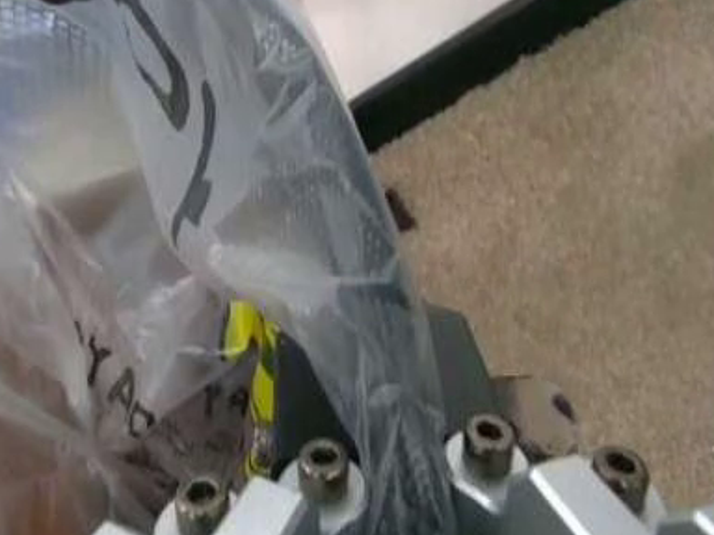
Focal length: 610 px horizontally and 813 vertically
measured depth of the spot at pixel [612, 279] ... 18 in
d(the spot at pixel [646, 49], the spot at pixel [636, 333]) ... 8 in
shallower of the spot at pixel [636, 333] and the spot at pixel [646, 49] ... the spot at pixel [636, 333]
